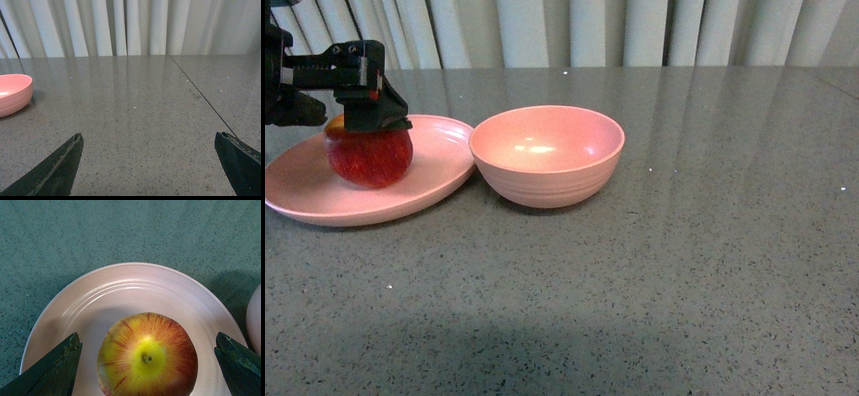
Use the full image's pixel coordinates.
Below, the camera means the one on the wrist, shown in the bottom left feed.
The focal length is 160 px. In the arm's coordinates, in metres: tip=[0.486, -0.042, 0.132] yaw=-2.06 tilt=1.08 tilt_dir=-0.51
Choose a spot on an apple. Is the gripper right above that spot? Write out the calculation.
Apple: at (147, 357)
Going straight down, the gripper lands at: (143, 337)
Gap right in the image: about 0.002 m
Gap up in the image: about -0.012 m
Image right, in the arm's axes = (cos(yaw), sin(yaw)) = (cos(-2.06), sin(-2.06)) = (-0.470, -0.883)
Image up, in the arm's axes = (-sin(yaw), cos(yaw)) = (0.883, -0.470)
Move = gap right * image right + gap up * image up = 0.002 * (-0.470, -0.883) + (-0.012) * (0.883, -0.470) = (-0.012, 0.004) m
Goal = tip + move = (0.486, -0.042) + (-0.012, 0.004) = (0.474, -0.038) m
Length of the move = sqrt((-0.012)^2 + 0.004^2) = 0.013 m
Lined up (within 0.02 m)? 0.013 < 0.02, so yes
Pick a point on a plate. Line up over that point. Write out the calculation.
Plate: at (134, 287)
Going straight down, the gripper lands at: (143, 337)
Gap right in the image: about 0.000 m
Gap up in the image: about 0.079 m
Image right, in the arm's axes = (cos(yaw), sin(yaw)) = (cos(-2.06), sin(-2.06)) = (-0.470, -0.883)
Image up, in the arm's axes = (-sin(yaw), cos(yaw)) = (0.883, -0.470)
Move = gap right * image right + gap up * image up = 0.000 * (-0.470, -0.883) + 0.079 * (0.883, -0.470) = (0.070, -0.037) m
Goal = tip + move = (0.486, -0.042) + (0.070, -0.037) = (0.556, -0.079) m
Length of the move = sqrt(0.070^2 + (-0.037)^2) = 0.079 m
Lined up to begin with (within 0.02 m)? 0.079 >= 0.02, so no
